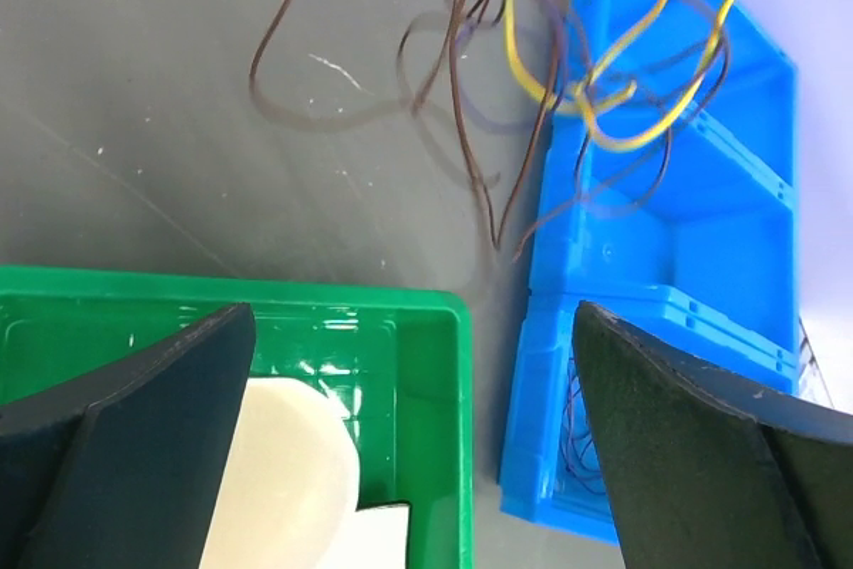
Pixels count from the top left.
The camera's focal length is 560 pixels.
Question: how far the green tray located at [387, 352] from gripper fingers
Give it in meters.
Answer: approx. 0.222 m

